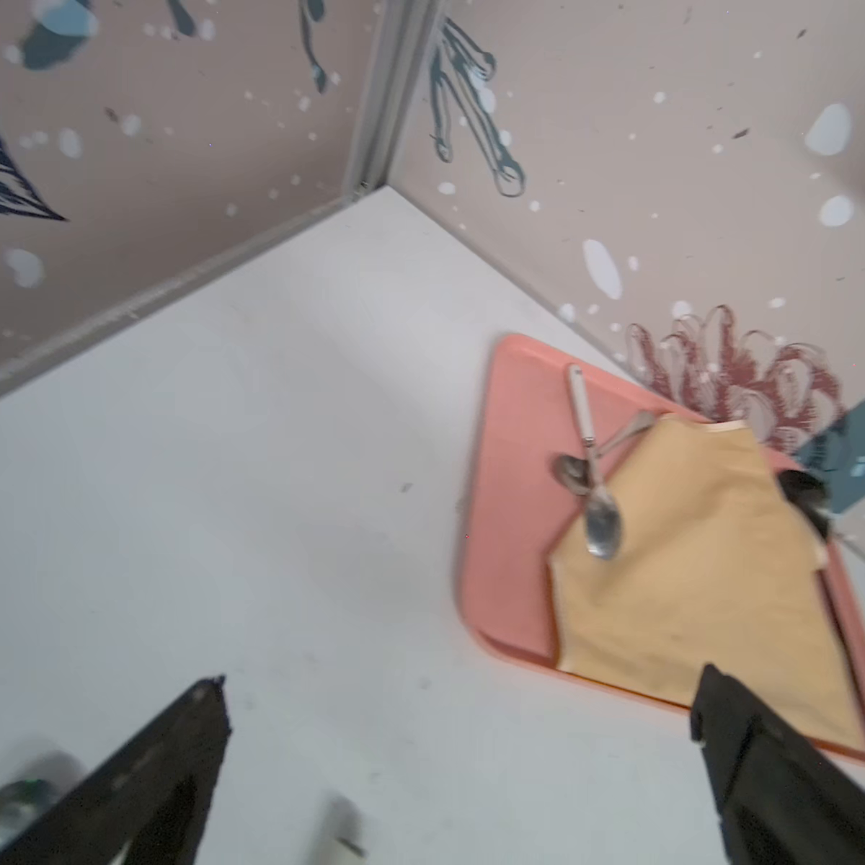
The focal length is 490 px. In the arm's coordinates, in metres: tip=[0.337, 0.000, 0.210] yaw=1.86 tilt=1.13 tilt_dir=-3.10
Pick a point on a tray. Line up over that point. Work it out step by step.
Tray: at (521, 448)
Going straight down, the gripper lands at: (290, 745)
Gap right in the image ≈ 0.143 m
Gap up in the image ≈ 0.193 m
Image right, in the arm's axes = (cos(yaw), sin(yaw)) = (cos(1.86), sin(1.86)) = (-0.285, 0.958)
Image up, in the arm's axes = (-sin(yaw), cos(yaw)) = (-0.958, -0.285)
Move = gap right × image right + gap up × image up = 0.143 × (-0.285, 0.958) + 0.193 × (-0.958, -0.285) = (-0.226, 0.082) m
Goal = tip + move = (0.337, 0.000) + (-0.226, 0.082) = (0.111, 0.082) m
Length of the move = √((-0.226)² + 0.082²) = 0.240 m
Lined up before the move (within 0.02 m)? 0.240 ≥ 0.02, so no
